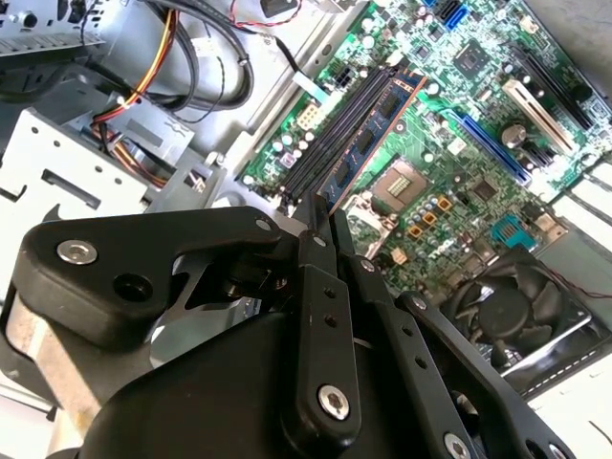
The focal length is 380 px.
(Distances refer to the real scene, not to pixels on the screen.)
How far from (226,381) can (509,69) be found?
12.75 inches

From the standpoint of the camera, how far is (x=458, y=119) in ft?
1.034

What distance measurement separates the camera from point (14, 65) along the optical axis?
199 millimetres

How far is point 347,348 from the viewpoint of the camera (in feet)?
0.248

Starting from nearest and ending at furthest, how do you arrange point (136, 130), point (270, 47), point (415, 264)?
1. point (136, 130)
2. point (270, 47)
3. point (415, 264)

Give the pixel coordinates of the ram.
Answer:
(368, 134)

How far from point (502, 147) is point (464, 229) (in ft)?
0.277

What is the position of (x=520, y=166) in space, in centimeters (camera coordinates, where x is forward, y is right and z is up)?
(33.6, 19.3, 5.5)

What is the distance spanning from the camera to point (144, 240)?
8.2cm

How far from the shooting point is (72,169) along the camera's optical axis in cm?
18.1

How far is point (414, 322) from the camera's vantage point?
3.91 inches

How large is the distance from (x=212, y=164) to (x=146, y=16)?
122 millimetres

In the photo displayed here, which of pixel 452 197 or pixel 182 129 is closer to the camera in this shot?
pixel 182 129

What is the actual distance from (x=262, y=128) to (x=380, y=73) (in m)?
0.107

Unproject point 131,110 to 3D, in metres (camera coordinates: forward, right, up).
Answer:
(0.267, -0.123, 0.084)

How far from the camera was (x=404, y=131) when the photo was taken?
1.049ft

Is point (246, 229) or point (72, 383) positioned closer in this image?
point (72, 383)

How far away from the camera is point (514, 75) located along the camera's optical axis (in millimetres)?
298
